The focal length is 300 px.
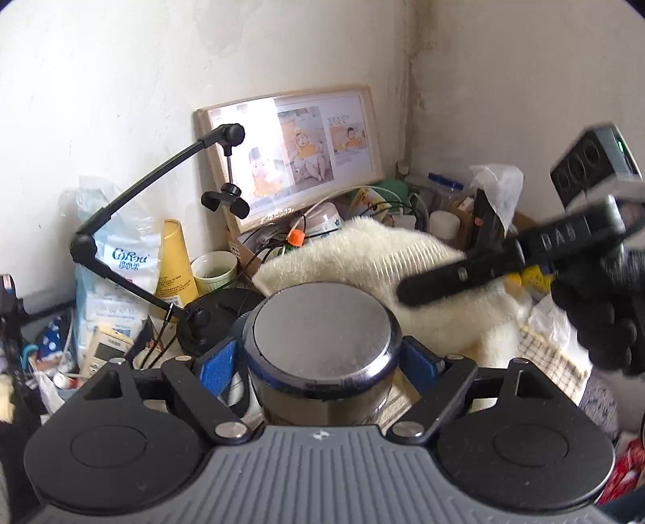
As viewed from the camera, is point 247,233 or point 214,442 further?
point 247,233

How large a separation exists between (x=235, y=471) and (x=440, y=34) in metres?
0.84

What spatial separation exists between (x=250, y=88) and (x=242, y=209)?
26.0 centimetres

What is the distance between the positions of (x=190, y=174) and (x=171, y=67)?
19.5cm

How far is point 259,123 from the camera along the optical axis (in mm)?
486

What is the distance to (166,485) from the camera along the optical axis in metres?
0.04

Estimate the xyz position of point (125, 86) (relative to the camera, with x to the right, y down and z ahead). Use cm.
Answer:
(-29.9, -27.9, 32.8)

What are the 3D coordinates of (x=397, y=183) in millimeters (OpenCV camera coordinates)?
(188, -208, 700)

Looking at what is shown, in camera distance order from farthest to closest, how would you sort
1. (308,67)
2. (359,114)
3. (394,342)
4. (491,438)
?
(359,114) > (308,67) > (394,342) > (491,438)

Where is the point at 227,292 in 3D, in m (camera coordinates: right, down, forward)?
(-0.159, 0.041, 0.501)

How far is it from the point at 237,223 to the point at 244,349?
0.41m

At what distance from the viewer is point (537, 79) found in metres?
0.41

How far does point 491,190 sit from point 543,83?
0.31 meters

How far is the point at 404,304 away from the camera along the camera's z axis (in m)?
0.16

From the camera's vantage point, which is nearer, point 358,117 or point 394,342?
point 394,342

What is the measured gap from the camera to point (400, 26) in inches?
22.35

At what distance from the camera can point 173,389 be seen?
7.7cm

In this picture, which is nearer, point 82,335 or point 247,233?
point 82,335

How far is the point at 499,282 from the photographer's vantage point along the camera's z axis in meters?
0.15

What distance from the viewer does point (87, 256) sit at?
23.3 cm

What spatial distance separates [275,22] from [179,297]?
1.715 feet

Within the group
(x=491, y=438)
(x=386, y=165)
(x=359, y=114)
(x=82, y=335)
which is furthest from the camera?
(x=386, y=165)

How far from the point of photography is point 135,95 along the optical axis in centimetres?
34.6
